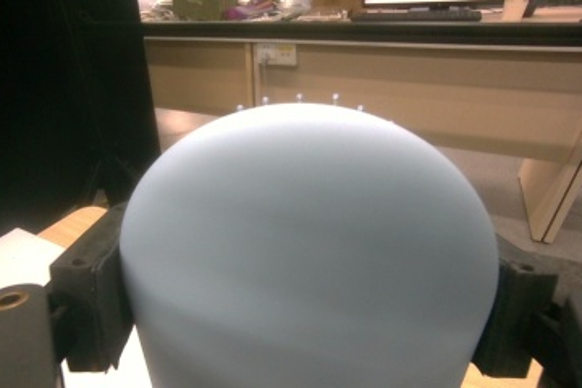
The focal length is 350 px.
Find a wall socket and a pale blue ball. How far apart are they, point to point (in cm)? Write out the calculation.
Wall socket: pixel (274, 54), depth ≈ 150.0 cm
Pale blue ball: pixel (311, 249), depth ≈ 6.3 cm
Difference in the image plane ≈ 61.5 cm
Depth difference = 150.0 - 6.3 = 143.7 cm
Distance = sqrt(difference in the image plane^2 + depth difference^2) = sqrt(61.5^2 + 143.7^2) = 156.3 cm
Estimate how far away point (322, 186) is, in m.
0.062
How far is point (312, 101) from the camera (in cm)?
156.7
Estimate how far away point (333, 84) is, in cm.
148.7
